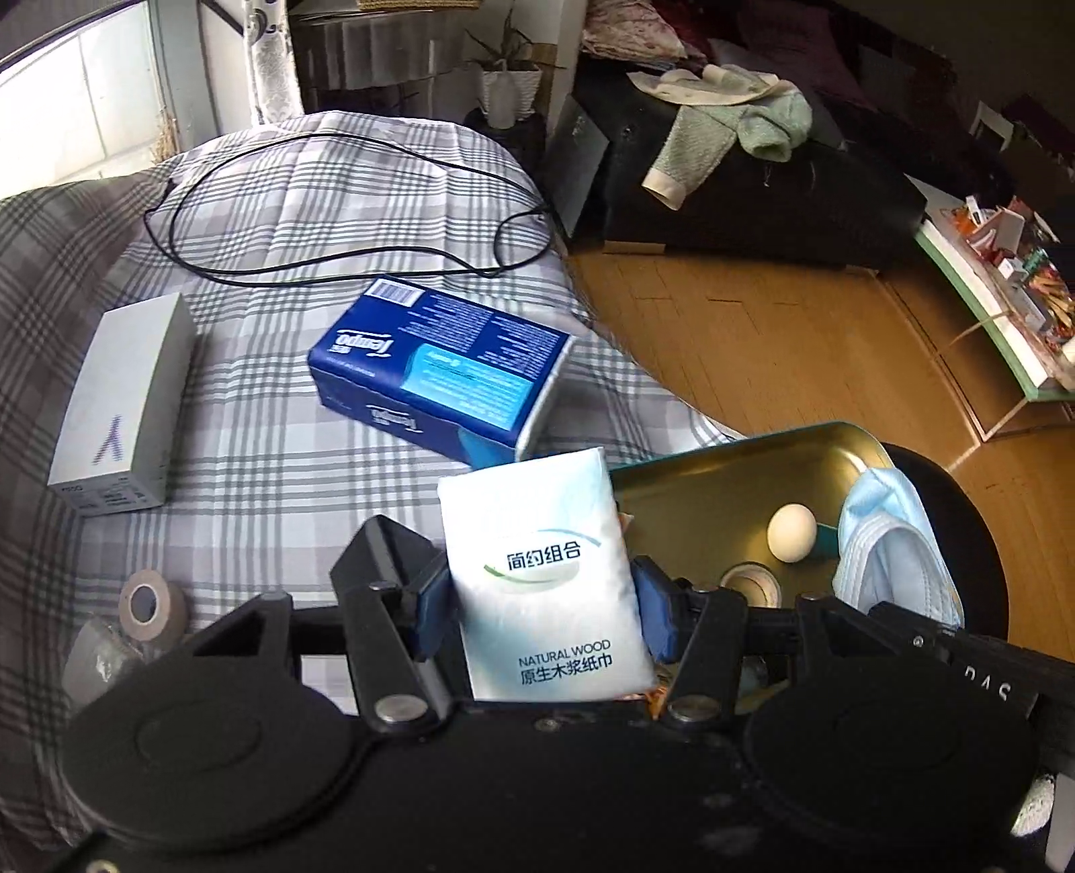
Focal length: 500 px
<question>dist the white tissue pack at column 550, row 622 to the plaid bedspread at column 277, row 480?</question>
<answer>26.5 cm</answer>
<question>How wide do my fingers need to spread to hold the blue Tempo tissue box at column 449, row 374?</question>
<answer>10.3 cm</answer>
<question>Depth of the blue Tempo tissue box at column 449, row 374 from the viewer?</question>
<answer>29.9 cm</answer>
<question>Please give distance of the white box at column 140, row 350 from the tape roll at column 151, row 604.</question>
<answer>19.8 cm</answer>
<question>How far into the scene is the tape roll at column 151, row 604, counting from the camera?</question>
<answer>22.9 cm</answer>
